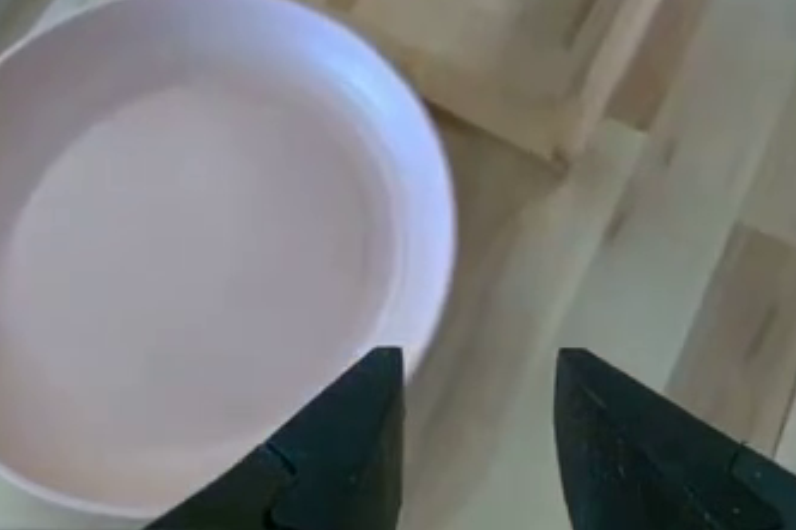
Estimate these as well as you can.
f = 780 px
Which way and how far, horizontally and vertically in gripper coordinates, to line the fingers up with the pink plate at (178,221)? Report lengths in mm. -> left: 104 and down: 37
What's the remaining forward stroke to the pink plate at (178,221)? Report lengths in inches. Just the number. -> 7.4
